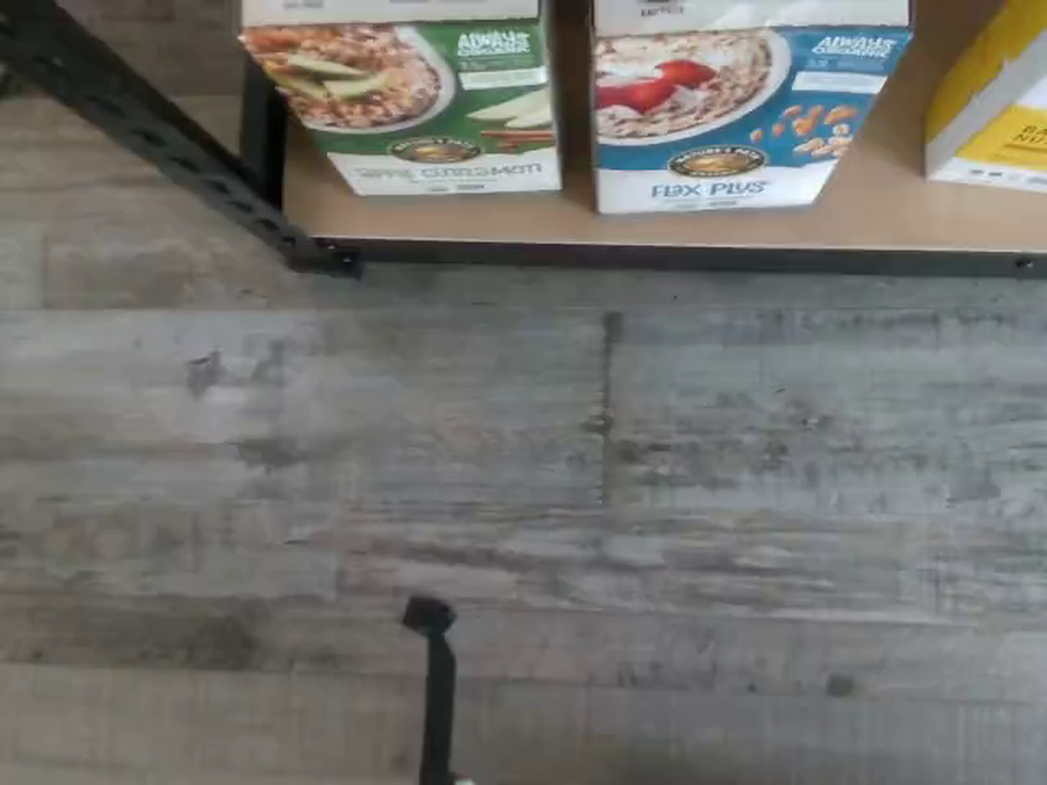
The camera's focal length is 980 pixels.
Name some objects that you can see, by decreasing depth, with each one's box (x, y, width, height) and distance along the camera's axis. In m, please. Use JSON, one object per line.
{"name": "yellow box", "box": [926, 0, 121, 193], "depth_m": 0.491}
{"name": "green oatmeal box", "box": [242, 0, 319, 196], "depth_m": 0.454}
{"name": "blue oatmeal box", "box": [592, 0, 319, 214], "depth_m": 0.448}

